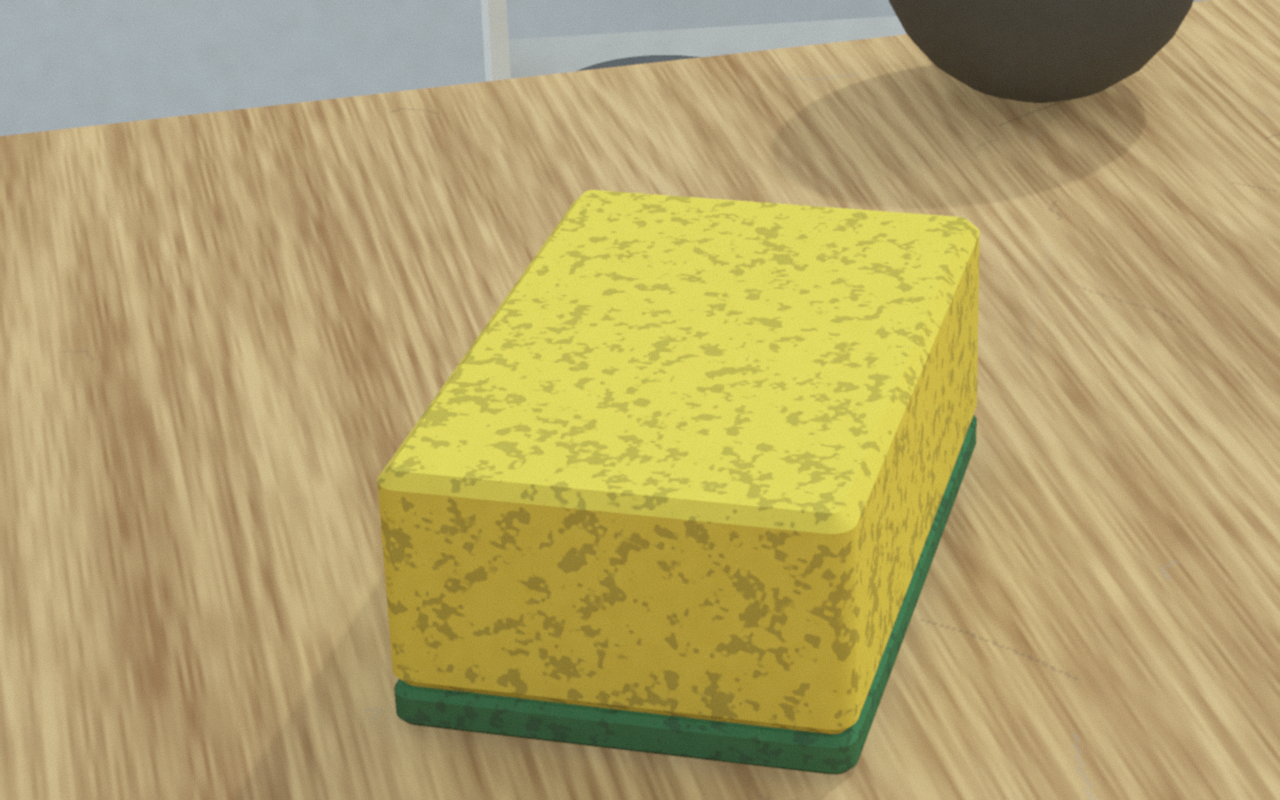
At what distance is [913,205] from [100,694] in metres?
0.215

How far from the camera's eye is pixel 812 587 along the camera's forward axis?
42.6 cm

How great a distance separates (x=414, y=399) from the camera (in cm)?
54.8

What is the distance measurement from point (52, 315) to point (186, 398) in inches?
1.82

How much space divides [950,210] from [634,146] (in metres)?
0.071

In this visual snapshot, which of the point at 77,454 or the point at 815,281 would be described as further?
the point at 77,454

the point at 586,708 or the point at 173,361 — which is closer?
the point at 586,708

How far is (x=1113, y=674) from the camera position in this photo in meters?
0.461

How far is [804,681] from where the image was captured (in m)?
0.433

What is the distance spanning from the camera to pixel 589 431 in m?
0.446

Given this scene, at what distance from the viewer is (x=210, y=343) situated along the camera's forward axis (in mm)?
571

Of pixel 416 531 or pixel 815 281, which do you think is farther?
pixel 815 281

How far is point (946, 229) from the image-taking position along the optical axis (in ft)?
1.654

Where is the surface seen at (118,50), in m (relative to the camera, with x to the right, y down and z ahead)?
(-0.481, -0.322, 2.940)

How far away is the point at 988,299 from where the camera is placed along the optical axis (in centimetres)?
57.6

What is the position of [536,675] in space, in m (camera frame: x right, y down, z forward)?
(-0.014, 0.038, 0.445)

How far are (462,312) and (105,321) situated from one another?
0.065m
